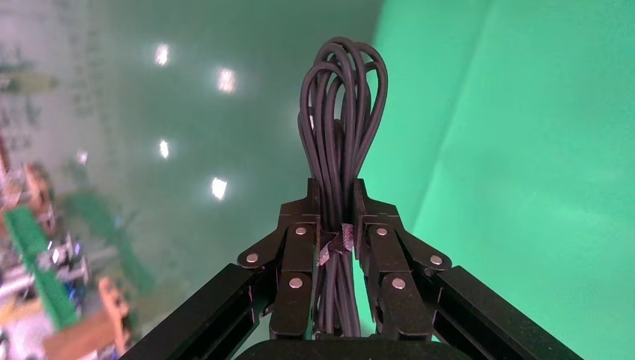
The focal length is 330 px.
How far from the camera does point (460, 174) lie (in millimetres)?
343

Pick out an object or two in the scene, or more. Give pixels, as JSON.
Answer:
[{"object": "looped data cable", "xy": [341, 97]}]

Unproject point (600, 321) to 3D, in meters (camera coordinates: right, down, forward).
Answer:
(0.261, 0.127, 0.300)

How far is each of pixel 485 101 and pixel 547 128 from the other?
5.8 cm

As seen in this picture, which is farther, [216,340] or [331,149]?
[331,149]

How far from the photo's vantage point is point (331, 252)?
0.157m

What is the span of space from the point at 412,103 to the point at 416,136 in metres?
0.036

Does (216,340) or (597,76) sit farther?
(597,76)

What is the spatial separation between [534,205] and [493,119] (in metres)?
0.091

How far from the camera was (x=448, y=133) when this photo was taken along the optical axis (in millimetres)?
340

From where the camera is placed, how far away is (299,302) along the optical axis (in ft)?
0.292

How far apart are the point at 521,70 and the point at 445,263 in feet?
0.854

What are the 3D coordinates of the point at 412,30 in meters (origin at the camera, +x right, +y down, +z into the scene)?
(0.097, -0.158, 0.334)

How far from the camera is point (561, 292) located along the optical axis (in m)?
0.313

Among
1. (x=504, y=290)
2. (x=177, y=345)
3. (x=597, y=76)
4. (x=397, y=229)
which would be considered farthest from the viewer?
(x=504, y=290)

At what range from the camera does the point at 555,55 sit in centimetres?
27.1

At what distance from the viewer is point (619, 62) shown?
24.9 cm

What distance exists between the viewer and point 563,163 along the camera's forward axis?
287 millimetres
